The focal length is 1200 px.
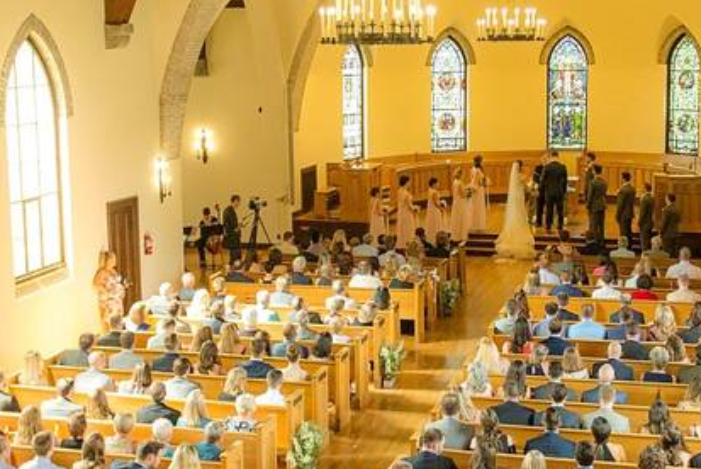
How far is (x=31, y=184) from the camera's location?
15719 millimetres

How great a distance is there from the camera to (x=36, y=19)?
15297 millimetres

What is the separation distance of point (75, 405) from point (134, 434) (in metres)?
0.83

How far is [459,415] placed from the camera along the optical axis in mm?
11167

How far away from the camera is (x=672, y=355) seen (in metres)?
13.6

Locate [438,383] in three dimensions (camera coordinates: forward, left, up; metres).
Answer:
(15.47, -1.14, -1.91)

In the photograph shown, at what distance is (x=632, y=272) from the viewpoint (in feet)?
62.9

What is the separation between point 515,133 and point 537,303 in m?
13.3

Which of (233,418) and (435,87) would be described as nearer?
(233,418)

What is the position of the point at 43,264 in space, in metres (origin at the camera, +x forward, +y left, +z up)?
(16.12, 4.09, -0.39)

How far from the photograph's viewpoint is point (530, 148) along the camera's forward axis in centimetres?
2921

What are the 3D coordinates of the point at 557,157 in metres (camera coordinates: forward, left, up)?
(27.86, -4.82, 1.80)

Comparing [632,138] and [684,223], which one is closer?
[684,223]

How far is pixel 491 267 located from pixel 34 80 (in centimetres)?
1031

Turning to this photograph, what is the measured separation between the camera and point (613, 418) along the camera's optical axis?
1093cm

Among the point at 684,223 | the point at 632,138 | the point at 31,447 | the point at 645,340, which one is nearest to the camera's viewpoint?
the point at 31,447

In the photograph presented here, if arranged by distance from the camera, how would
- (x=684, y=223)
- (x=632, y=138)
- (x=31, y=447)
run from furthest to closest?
1. (x=632, y=138)
2. (x=684, y=223)
3. (x=31, y=447)

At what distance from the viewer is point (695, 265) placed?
737 inches

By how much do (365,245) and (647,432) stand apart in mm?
9545

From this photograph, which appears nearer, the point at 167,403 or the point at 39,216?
the point at 167,403

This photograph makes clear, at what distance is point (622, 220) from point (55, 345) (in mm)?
11308

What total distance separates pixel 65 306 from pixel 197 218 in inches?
351

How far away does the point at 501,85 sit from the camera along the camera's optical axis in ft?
95.5
